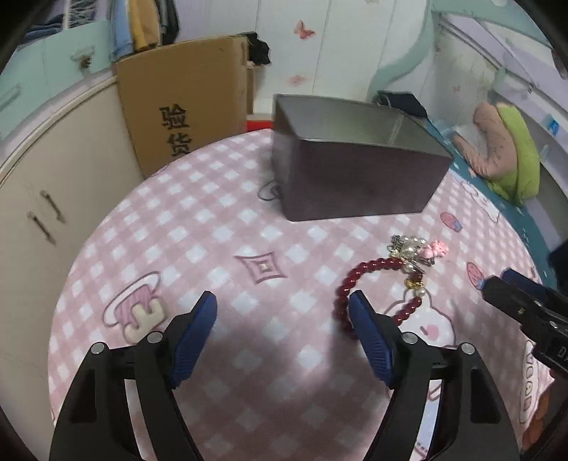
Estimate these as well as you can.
The range offset of the cardboard box at (188, 110) beyond the spot at pixel (244, 158) is 40.2 centimetres.
The range offset of the spot at pixel (354, 104) beyond the open grey metal tin at (355, 183) is 3.7 centimetres.
The range offset of the spot at pixel (374, 249) beyond the spot at pixel (362, 167) is 2.4 centimetres.
Seen from the camera, the spot at pixel (441, 322) lies at a depth of 12.2 centimetres.
From the viewpoint of this photo, the pink checked tablecloth at (220, 249) is 14.6 centimetres away.
Straight-line distance, the open grey metal tin at (355, 183) to the spot at pixel (244, 158): 12.3 centimetres.
Of the spot at pixel (258, 276) and the spot at pixel (414, 138), the one farther from the camera is the spot at pixel (414, 138).
A string stretched from the pink checked tablecloth at (220, 249) to the cardboard box at (188, 110) would measure 71.1 centimetres.
